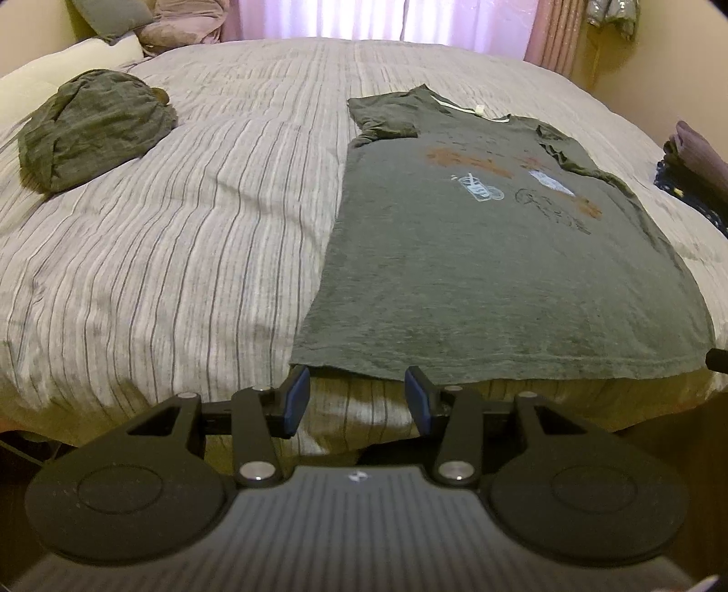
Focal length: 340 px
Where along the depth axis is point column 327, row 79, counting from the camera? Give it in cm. about 66.8cm
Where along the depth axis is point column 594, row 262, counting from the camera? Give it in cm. about 27.6cm
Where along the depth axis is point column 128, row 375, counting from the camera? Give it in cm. about 21.2cm
